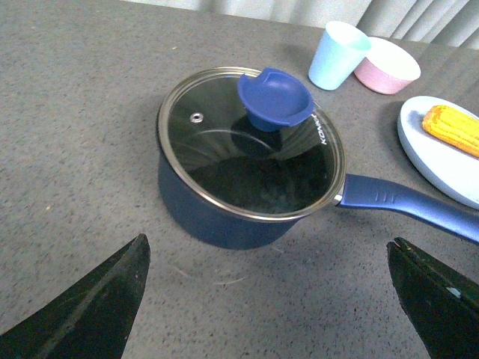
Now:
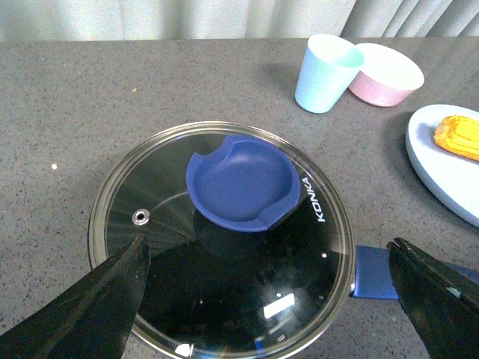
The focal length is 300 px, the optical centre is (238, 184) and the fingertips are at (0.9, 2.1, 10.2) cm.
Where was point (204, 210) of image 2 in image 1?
[250, 106]
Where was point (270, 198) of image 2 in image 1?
[293, 111]
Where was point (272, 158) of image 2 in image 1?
[295, 88]
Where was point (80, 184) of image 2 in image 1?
[129, 112]
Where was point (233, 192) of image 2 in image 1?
[268, 103]
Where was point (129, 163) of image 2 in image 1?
[189, 84]
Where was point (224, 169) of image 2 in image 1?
[262, 88]
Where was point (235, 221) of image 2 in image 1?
[269, 119]
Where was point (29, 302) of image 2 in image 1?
[91, 187]
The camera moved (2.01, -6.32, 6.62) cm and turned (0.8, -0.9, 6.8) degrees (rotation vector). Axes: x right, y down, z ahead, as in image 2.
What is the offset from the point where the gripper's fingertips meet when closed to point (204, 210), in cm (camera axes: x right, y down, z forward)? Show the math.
Same point in image 1: (250, 106)
Lens distortion: small
Without the rotation = (250, 106) rotated by (-0.8, 0.9, -6.8) degrees = (246, 109)
Parallax in y = 109 - 210 = -101 px
Pixels from centre = 109 - 184 = -75 px
Depth = (focal length · move down - pixels from centre · move ahead) / parallax = (300 · (-6.32) - (-75) · 6.62) / (-101) = (-1896 - (-496.5)) / (-101) = -1399.5 / (-101) = 13.9 cm
Right of the camera = (x - centre x) · depth / focal length = (204 - 238) · 13.9 / 300 = -1.6 cm
Down from the camera = (y - centre y) · depth / focal length = (210 - 184) · 13.9 / 300 = 1.2 cm
From the fingertips = (right, down, depth) - fingertips = (-1.6, 1.2, 13.9) - (0.9, 2.1, 10.2) = (-2.5, -0.9, 3.7) cm
If I closed now, would that point be between the fingertips? no
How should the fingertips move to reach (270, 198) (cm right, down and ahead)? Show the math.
Same point in image 1: (293, 111)
Lens distortion: small
Without the rotation = (293, 111) rotated by (-0.8, 0.9, -6.8) degrees = (289, 109)
Parallax in y = 109 - 198 = -89 px
Pixels from centre = 109 - 184 = -75 px
Depth = (focal length · move down - pixels from centre · move ahead) / parallax = (300 · (-6.32) - (-75) · 6.62) / (-89) = (-1896 - (-496.5)) / (-89) = -1399.5 / (-89) = 15.7 cm
Right of the camera = (x - centre x) · depth / focal length = (270 - 238) · 15.7 / 300 = 1.7 cm
Down from the camera = (y - centre y) · depth / focal length = (198 - 184) · 15.7 / 300 = 0.7 cm
From the fingertips = (right, down, depth) - fingertips = (1.7, 0.7, 15.7) - (0.9, 2.1, 10.2) = (0.8, -1.4, 5.5) cm
If I closed now, would that point be between the fingertips? no
